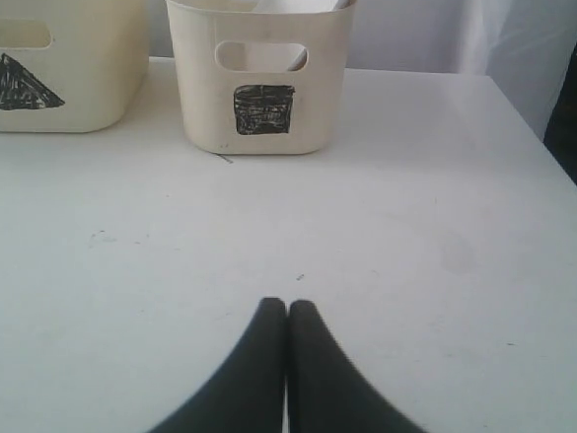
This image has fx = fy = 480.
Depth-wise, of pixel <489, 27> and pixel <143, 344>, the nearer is pixel <143, 344>.
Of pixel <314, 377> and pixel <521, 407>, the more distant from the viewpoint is pixel <521, 407>.
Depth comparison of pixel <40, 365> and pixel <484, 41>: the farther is pixel <484, 41>.
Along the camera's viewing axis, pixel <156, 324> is 31.8 cm out.
